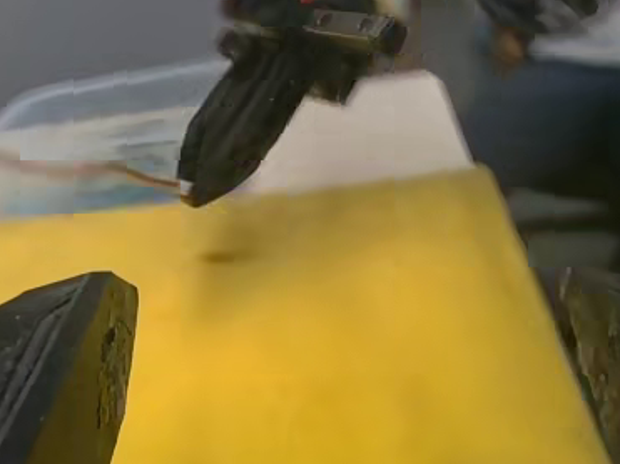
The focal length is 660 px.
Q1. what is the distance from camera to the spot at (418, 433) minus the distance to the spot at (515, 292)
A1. around -6.6cm

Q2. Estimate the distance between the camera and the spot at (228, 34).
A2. around 30.1cm

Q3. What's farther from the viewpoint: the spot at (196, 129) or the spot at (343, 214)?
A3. the spot at (343, 214)

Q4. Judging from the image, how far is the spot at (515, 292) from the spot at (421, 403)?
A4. around 8.4cm

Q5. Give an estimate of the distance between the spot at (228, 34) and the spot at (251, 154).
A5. around 5.6cm

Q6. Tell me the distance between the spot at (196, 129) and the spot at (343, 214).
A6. around 13.4cm

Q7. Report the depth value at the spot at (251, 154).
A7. around 29.6cm

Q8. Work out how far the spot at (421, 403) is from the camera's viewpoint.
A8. around 25.9cm

